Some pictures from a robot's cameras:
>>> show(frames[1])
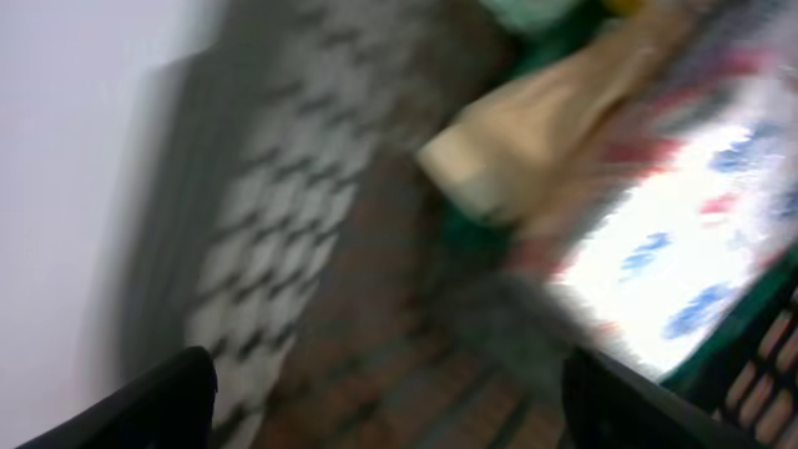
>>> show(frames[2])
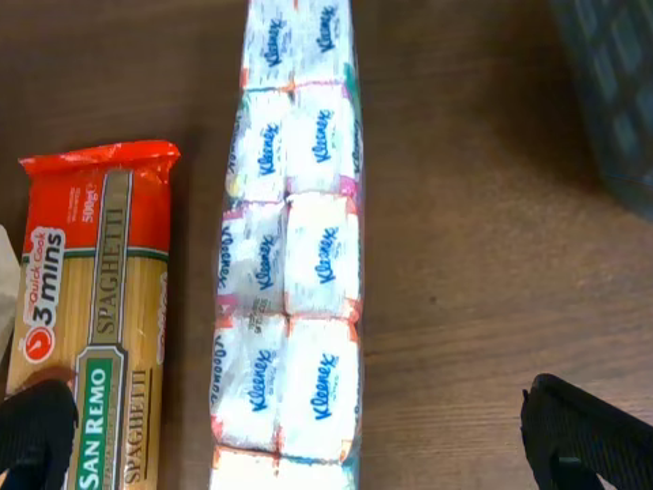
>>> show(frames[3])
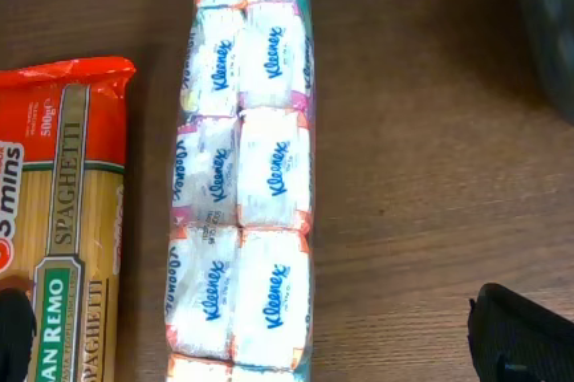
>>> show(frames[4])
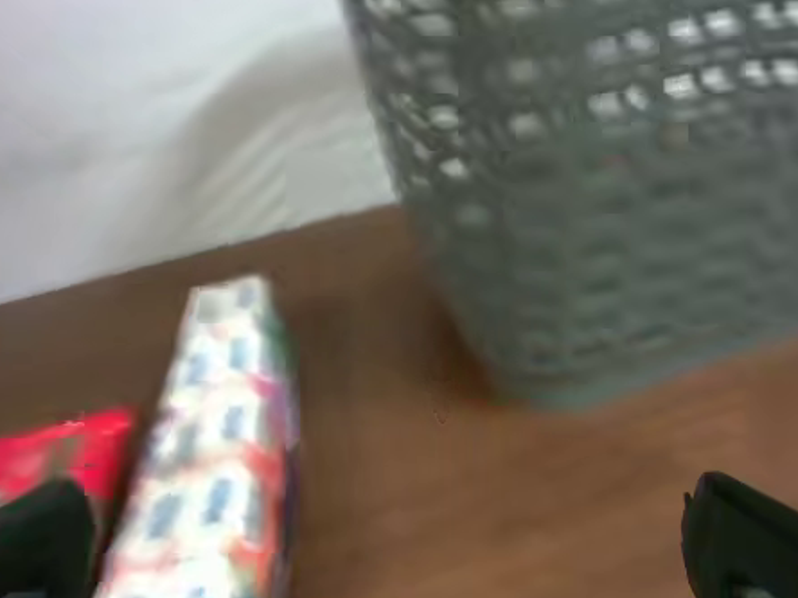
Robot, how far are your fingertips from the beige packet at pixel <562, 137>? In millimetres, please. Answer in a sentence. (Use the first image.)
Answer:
The distance from the fingertips to the beige packet at pixel <562, 137> is 192 mm.
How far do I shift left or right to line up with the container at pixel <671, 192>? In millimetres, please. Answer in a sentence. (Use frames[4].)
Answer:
The lateral move that lines the hand up with the container at pixel <671, 192> is 124 mm to the right.
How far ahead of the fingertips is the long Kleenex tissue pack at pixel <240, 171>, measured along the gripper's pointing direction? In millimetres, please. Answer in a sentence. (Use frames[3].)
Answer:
Looking down the gripper's axis, the fingertips are behind the long Kleenex tissue pack at pixel <240, 171> by 97 mm.
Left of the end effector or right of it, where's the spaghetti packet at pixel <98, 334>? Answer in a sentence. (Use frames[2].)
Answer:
Compared with the jaws, the spaghetti packet at pixel <98, 334> is off to the left.
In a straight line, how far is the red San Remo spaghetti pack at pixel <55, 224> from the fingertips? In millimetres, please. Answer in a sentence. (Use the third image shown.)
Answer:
The Euclidean distance from the gripper fingertips to the red San Remo spaghetti pack at pixel <55, 224> is 175 mm.
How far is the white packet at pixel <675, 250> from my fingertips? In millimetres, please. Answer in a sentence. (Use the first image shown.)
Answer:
The straight-line distance between the gripper tips and the white packet at pixel <675, 250> is 163 mm.
